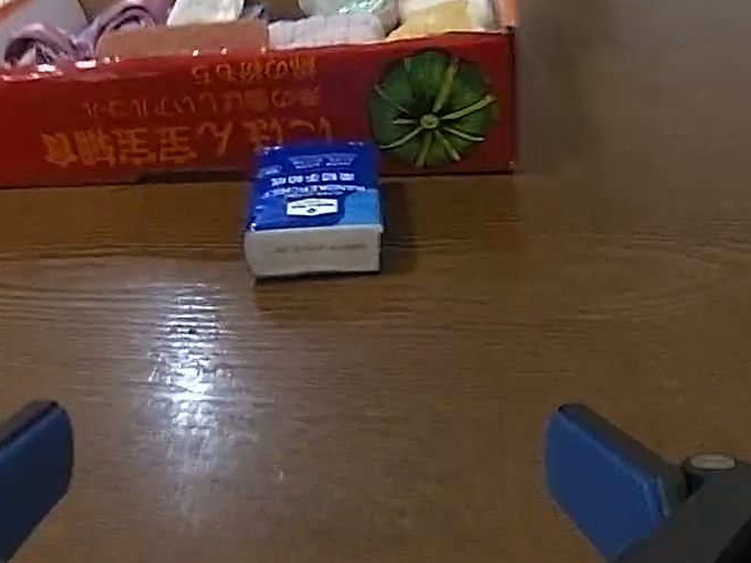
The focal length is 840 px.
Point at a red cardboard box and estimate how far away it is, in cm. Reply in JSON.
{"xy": [220, 126], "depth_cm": 38.9}
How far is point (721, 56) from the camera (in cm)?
48.3
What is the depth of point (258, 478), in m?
0.244
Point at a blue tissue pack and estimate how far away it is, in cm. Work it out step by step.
Location: (316, 208)
Edge pixels: (246, 213), (382, 205)
Apparent size = sqrt((382 - 246)^2 + (213 - 205)^2) = 136 px
True size ≈ 5.4 cm
Depth = focal length * true size / apparent size = 840 * 5.4 / 136 = 33.4 cm
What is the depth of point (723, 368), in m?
0.254
